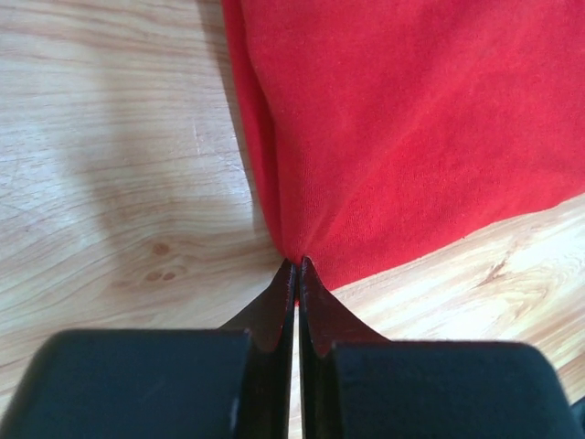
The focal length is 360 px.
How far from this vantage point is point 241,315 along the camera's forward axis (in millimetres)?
88

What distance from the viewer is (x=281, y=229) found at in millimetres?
139

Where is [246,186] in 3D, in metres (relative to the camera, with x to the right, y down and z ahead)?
(-0.019, -0.013, 0.133)

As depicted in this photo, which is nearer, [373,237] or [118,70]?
[118,70]

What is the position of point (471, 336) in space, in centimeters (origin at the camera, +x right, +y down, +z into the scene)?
(11.2, 7.4, 22.9)

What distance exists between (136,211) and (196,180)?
0.022 metres

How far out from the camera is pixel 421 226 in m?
0.167

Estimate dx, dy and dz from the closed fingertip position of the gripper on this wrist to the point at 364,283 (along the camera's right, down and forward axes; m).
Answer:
(0.033, 0.010, 0.025)

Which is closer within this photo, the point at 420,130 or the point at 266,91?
the point at 266,91

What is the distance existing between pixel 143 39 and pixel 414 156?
11.1 centimetres

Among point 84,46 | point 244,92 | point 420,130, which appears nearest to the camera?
point 84,46

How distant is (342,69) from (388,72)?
0.065 feet

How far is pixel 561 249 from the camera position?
0.244m

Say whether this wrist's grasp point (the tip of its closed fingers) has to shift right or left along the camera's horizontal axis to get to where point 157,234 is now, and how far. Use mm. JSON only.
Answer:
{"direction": "left", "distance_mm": 48}

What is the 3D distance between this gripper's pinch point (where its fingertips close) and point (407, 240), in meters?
0.056

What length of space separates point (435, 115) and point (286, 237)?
82 mm

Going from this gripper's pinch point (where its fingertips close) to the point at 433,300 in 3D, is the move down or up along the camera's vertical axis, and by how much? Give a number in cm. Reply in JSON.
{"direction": "down", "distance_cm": 2.4}

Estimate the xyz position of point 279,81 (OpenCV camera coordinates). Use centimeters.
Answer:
(-0.6, -4.6, 11.8)

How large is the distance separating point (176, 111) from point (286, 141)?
3.8cm

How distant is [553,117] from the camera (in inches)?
7.20

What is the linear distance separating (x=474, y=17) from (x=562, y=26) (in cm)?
6.4

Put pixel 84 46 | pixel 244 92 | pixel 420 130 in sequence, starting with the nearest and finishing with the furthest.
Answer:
pixel 84 46 < pixel 244 92 < pixel 420 130

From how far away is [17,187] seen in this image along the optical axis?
0.103 m

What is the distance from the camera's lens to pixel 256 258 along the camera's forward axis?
144mm

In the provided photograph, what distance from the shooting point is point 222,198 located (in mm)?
131

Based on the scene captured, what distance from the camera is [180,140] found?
11.8 centimetres
